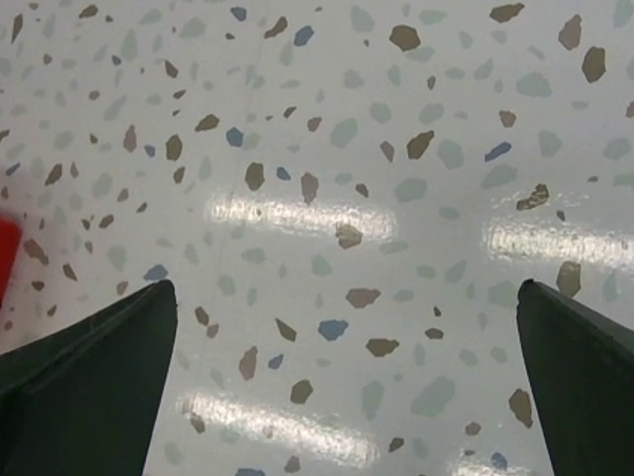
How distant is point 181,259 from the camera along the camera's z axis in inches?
15.92

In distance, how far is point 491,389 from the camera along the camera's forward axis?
1.023 feet

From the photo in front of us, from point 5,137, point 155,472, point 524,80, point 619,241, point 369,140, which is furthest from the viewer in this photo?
point 5,137

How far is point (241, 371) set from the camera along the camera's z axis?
37.4 cm

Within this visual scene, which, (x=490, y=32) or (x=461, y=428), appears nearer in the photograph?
(x=461, y=428)

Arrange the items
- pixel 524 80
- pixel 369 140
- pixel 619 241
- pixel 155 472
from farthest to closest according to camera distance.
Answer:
1. pixel 155 472
2. pixel 369 140
3. pixel 524 80
4. pixel 619 241

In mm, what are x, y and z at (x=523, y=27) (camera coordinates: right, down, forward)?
(119, -121, 332)

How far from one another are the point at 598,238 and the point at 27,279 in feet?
1.309

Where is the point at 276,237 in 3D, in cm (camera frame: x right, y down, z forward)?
(-2.5, -0.1, 37.8)

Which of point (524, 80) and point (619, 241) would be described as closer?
point (619, 241)

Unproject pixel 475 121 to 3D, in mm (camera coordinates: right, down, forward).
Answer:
(91, -68, 336)

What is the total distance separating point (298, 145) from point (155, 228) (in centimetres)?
11.9

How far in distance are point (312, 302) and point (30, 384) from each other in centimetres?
27.9

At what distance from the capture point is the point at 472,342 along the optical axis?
320mm

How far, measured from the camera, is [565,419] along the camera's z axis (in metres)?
0.115

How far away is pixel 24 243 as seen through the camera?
466 millimetres

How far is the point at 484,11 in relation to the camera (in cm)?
34.4

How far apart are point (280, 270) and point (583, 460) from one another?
0.909ft

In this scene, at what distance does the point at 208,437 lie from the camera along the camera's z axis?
14.84 inches

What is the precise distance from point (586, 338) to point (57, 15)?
1.665ft

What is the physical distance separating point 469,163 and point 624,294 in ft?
0.354

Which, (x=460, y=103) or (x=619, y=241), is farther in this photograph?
(x=460, y=103)

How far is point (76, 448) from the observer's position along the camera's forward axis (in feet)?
0.321
